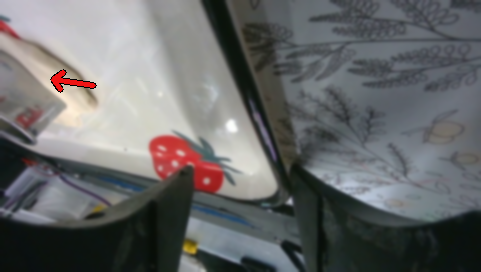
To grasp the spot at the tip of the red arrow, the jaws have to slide left.
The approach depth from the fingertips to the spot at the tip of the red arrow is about 31 mm.
